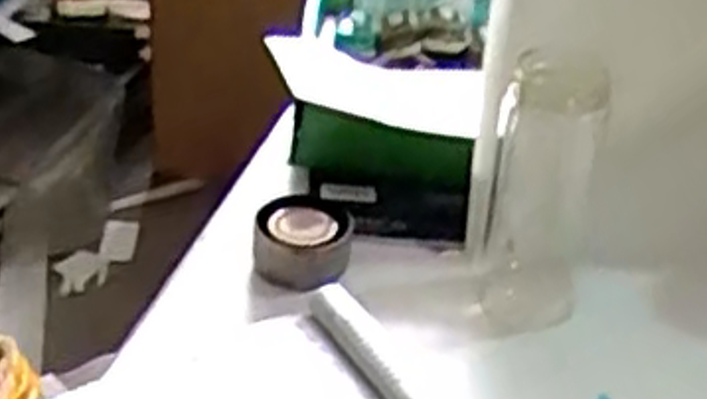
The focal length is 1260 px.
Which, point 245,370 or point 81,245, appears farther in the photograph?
point 81,245

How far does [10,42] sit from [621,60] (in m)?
1.106

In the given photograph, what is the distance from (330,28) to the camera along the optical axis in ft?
3.342

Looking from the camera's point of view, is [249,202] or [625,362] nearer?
[625,362]

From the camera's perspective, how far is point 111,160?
6.448 ft

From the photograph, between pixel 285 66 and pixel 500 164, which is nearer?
pixel 500 164

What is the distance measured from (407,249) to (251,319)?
13.0cm

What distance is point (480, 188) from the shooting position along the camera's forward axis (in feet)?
2.618

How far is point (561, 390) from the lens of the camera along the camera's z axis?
728 millimetres

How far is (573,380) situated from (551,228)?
0.096m

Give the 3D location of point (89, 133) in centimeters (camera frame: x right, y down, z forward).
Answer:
(-38.4, -9.7, 186.8)

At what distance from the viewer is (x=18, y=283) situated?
1.767 metres

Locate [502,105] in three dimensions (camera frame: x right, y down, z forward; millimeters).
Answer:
(90, -56, 753)

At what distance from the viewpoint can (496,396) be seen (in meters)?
0.728

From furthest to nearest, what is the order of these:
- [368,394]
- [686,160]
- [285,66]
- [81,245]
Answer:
[81,245]
[285,66]
[686,160]
[368,394]

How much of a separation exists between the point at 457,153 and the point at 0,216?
105.2 cm

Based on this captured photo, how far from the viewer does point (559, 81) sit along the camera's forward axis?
72.2cm

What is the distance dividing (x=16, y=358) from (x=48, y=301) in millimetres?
769

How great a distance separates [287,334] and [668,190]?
0.256 m

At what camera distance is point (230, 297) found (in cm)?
74.7

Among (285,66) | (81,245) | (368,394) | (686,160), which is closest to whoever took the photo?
(368,394)

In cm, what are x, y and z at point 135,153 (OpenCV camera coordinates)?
(-34.5, -7.5, 202.8)

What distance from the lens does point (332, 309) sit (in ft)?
2.465
